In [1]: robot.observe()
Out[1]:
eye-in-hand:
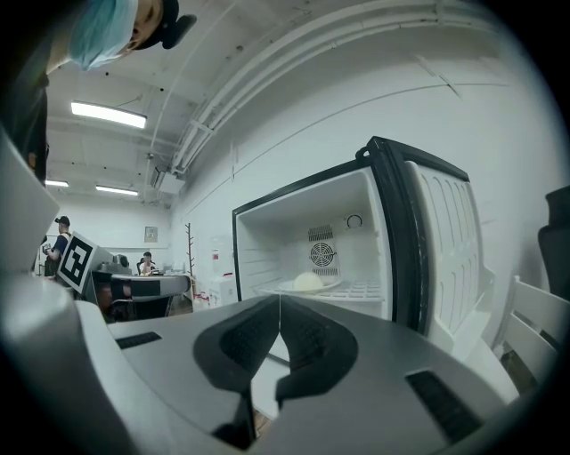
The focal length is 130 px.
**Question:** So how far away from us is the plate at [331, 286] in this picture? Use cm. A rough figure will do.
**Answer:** Depth: 32 cm.

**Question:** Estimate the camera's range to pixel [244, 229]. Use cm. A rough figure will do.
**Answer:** Roughly 42 cm.

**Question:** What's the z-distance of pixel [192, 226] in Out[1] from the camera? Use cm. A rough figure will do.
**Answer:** Around 231 cm.

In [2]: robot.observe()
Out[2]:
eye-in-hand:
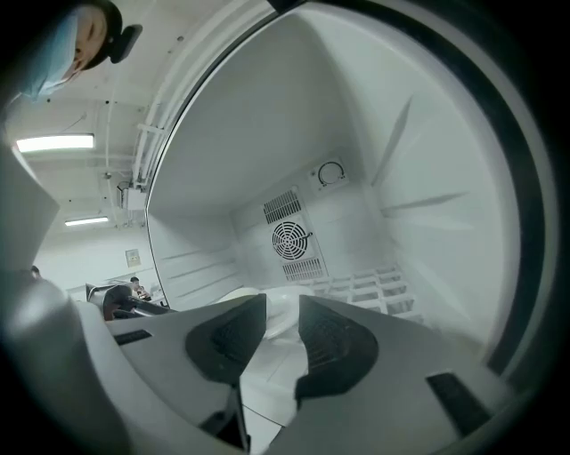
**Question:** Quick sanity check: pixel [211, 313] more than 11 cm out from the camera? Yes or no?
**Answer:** No

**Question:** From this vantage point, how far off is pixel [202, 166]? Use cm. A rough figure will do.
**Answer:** It's roughly 17 cm from the lens.

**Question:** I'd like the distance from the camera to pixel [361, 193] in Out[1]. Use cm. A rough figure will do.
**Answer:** Looks like 27 cm.

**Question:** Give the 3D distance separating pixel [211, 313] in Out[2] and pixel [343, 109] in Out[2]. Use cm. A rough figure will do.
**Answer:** 22 cm

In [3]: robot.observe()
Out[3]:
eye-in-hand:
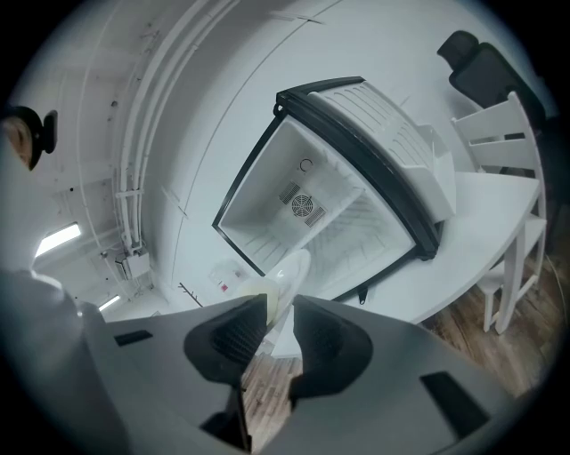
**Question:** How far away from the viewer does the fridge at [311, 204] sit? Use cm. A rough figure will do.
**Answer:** I'd say 49 cm.

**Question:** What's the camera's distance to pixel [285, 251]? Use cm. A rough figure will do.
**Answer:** About 55 cm.

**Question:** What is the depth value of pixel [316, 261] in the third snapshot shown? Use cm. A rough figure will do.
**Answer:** It's about 56 cm away.

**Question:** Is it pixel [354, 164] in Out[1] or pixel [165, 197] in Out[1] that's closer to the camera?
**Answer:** Pretty sure it's pixel [354, 164] in Out[1].

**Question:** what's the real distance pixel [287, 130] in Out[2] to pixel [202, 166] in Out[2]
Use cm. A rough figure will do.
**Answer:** Roughly 13 cm.

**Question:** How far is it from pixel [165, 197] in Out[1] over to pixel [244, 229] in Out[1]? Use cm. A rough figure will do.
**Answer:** It's about 456 cm.

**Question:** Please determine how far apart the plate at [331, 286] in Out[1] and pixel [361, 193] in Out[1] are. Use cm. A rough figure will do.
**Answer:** It comes to 24 cm.

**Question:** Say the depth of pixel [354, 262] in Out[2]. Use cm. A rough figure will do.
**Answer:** 22 cm or so.

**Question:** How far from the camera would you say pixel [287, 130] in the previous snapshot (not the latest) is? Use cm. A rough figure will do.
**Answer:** Pixel [287, 130] in the previous snapshot (not the latest) sits about 15 cm away.

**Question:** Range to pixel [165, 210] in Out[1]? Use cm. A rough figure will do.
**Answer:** 355 cm.

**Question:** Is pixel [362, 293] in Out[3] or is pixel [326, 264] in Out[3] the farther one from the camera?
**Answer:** Pixel [326, 264] in Out[3] lies farther out.

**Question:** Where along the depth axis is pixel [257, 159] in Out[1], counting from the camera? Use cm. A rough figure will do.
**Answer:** It's about 138 cm away.

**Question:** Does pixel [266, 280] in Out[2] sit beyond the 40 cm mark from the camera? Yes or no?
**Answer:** No

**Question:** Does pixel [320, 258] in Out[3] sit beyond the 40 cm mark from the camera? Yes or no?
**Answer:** Yes

